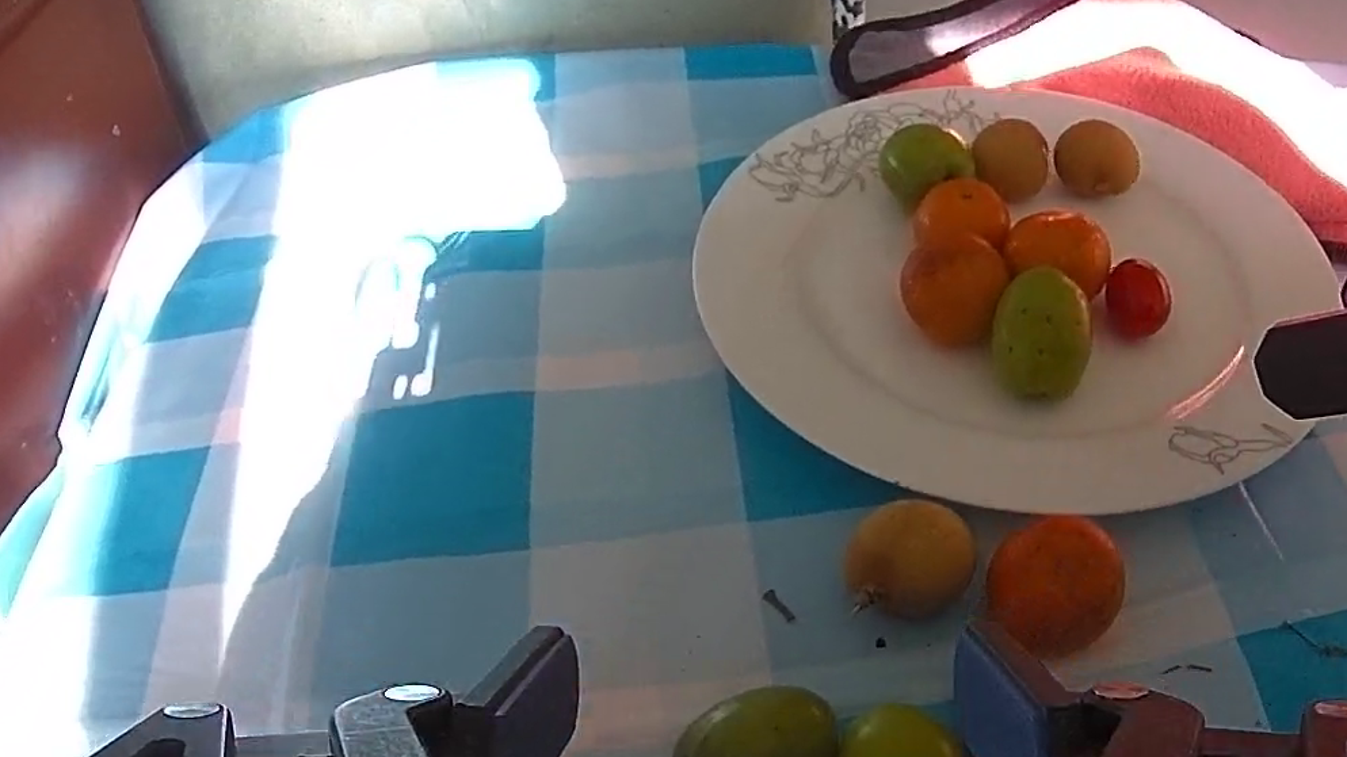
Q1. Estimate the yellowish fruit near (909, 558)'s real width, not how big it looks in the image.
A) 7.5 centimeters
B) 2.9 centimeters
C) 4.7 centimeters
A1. B) 2.9 centimeters

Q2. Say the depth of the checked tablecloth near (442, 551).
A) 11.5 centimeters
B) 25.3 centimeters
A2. B) 25.3 centimeters

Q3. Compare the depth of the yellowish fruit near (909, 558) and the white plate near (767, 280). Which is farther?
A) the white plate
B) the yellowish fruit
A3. A) the white plate

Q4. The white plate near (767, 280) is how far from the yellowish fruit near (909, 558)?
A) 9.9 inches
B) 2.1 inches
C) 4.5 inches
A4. C) 4.5 inches

